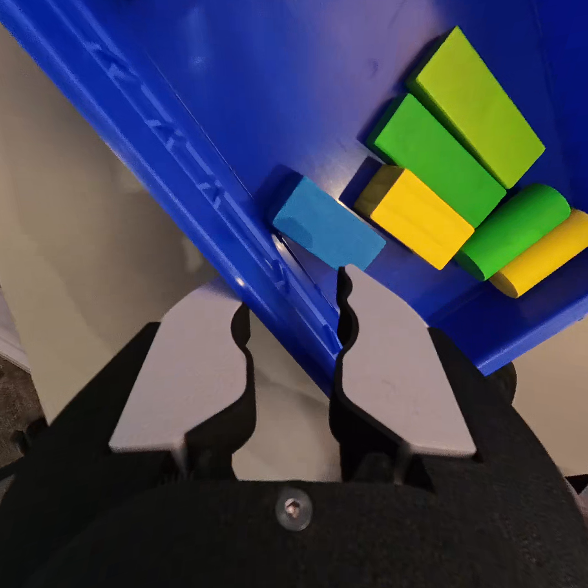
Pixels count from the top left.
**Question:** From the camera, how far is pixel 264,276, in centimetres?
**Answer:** approx. 11.9 centimetres

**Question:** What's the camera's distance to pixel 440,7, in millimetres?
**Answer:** approx. 158 millimetres

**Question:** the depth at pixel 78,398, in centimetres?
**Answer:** approx. 7.1 centimetres

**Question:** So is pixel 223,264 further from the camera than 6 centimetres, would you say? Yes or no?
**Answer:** yes

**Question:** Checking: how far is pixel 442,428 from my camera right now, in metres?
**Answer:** approx. 0.066 metres

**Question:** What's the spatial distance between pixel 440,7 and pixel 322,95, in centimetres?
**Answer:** approx. 7.3 centimetres

